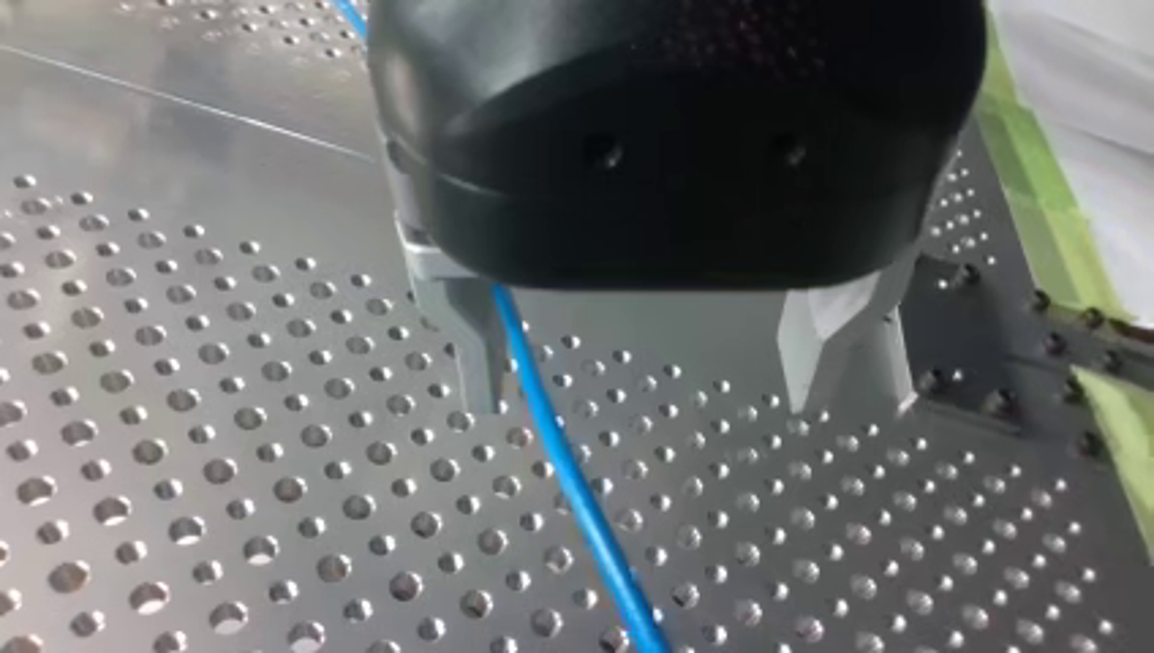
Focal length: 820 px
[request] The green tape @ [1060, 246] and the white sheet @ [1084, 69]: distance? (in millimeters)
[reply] 300
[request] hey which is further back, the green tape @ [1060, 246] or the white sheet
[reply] white sheet
